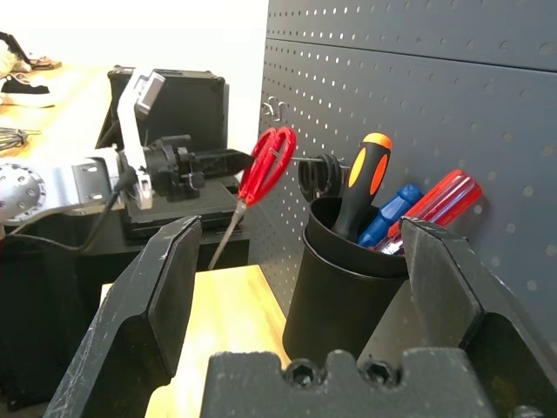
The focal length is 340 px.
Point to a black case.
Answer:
(166,88)

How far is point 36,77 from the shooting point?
1656 mm

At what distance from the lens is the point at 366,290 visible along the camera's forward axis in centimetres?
21.7

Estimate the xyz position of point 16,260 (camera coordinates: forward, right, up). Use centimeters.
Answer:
(76.3, -57.7, -11.8)

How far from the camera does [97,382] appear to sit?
64 millimetres

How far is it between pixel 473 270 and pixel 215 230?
953mm

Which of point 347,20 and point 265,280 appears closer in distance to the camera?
point 347,20

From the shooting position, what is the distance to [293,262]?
0.526 meters

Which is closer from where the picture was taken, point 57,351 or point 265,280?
point 265,280

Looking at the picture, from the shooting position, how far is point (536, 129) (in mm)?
192

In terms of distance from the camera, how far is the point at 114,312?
77mm

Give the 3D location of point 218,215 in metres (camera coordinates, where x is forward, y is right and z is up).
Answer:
(0.999, -0.161, -0.022)

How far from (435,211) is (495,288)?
0.150m

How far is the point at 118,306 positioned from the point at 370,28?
338mm

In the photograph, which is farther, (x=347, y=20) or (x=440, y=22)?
(x=347, y=20)

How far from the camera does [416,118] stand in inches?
10.84

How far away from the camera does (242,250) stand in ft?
3.310

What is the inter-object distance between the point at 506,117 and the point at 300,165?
21.6 centimetres
